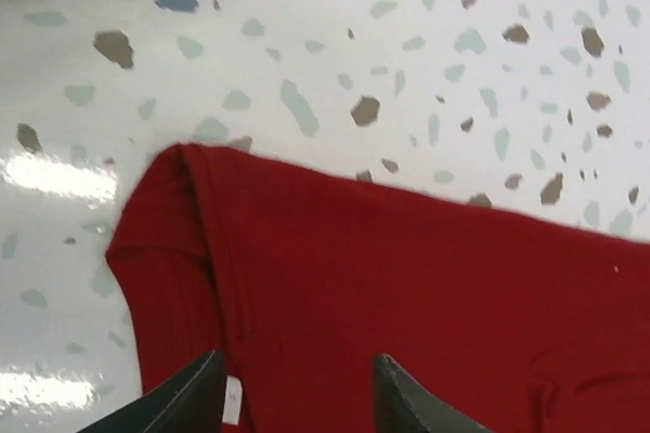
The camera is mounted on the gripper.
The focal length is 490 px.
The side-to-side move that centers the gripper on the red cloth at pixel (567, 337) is 17.4 centimeters right.
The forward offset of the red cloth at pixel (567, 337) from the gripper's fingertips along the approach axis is 10.9 centimeters.
